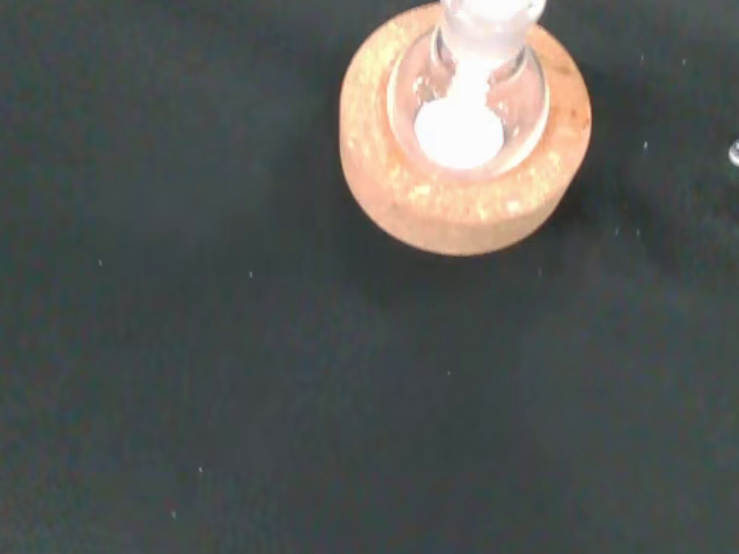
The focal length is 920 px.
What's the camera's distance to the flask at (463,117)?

11.0 inches

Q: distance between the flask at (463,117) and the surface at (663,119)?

3.4 inches

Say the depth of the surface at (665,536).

10.8 inches

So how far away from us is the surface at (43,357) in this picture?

11.2 inches

